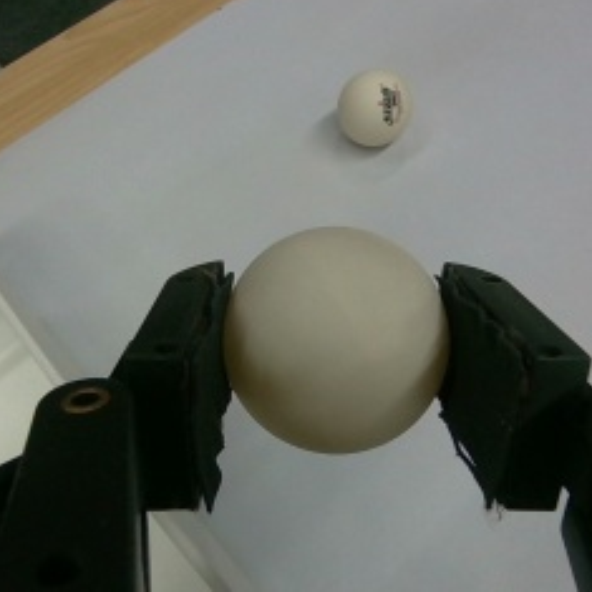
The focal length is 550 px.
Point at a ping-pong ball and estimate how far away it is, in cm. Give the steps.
Position in the image: (336, 328)
Opposite edges: (225, 340), (447, 340)
Apparent span = 447 − 225 = 222 px
Real span ≈ 3.8 cm
Distance from the camera = focal length × real span ÷ apparent span = 550 × 3.8 ÷ 222 = 9.4 cm
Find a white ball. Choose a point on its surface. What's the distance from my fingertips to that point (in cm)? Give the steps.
Where the fingertips would meet: at (328, 326), depth ≈ 11.4 cm
White ball: at (376, 96), depth ≈ 28.1 cm
Ahead = object depth − fingertip depth = 28.1 − 11.4 = 16.7 cm
Right of the fingertips ≈ 3.9 cm
Down from the fingertips ≈ -10.7 cm
Straight-line distance = √(ahead² + right² + down²) = √(16.7² + 3.9² + (-10.7)²) = 20.2 cm
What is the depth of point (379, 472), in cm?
23.0
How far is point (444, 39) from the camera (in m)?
0.349
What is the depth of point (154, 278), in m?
0.283
